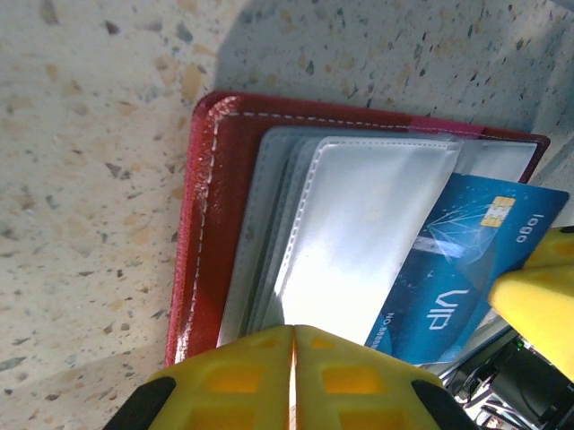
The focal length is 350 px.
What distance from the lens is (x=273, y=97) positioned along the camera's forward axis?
0.062m

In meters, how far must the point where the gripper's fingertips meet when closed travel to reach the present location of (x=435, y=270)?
0.059

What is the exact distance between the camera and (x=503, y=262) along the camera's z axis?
0.127m

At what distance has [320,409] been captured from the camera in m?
0.054

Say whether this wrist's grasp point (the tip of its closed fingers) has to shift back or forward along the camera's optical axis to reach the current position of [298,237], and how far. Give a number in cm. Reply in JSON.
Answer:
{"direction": "back", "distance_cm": 1.7}

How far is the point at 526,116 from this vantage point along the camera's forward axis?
139 millimetres

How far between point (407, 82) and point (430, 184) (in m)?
0.029

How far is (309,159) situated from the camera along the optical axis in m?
0.066

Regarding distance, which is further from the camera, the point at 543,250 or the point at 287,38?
the point at 543,250

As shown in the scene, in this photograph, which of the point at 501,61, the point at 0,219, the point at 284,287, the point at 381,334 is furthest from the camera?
the point at 381,334

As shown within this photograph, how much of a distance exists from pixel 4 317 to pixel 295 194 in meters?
0.054

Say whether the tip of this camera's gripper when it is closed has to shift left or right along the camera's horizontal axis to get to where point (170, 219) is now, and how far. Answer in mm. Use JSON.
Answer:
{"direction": "left", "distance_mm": 24}

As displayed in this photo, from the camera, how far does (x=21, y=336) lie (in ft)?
0.199

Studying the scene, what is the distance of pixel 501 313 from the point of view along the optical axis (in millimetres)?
135

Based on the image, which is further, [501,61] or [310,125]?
[501,61]

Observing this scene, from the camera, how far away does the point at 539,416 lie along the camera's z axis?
346mm

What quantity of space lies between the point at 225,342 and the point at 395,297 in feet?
0.212

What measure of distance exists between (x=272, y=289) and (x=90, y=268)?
3.7 centimetres

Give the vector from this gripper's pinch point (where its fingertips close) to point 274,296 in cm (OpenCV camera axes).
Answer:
(-0.4, -1.5, -1.2)

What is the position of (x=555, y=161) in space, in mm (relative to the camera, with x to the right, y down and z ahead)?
(148, -29, 191)

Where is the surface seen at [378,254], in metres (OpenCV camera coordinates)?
(0.026, 0.012, 0.101)

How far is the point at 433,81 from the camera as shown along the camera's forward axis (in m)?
0.093

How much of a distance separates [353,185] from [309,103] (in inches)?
0.85

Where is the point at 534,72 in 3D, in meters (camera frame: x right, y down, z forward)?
(0.089, -0.051, 0.124)

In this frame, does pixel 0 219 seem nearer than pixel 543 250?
Yes

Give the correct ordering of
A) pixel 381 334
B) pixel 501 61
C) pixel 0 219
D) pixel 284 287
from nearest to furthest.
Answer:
1. pixel 0 219
2. pixel 284 287
3. pixel 501 61
4. pixel 381 334
